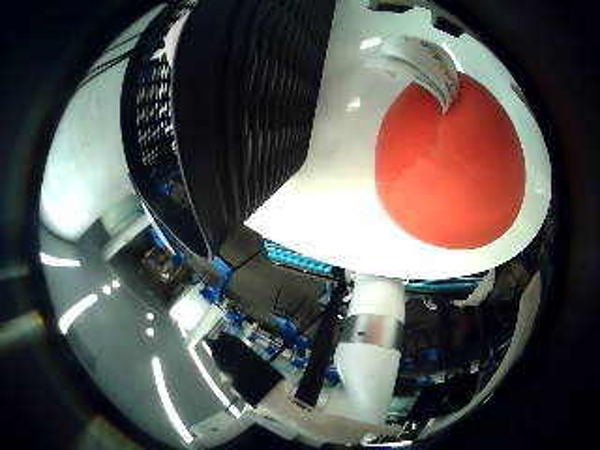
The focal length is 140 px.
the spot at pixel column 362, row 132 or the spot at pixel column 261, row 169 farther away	spot at pixel column 362, row 132
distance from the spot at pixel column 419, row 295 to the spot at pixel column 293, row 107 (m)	0.44
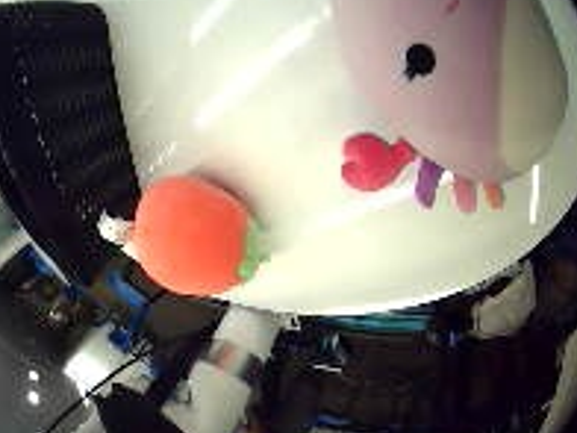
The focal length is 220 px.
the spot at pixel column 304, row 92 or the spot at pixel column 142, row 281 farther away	spot at pixel column 142, row 281
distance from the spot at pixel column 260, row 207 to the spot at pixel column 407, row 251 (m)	0.14
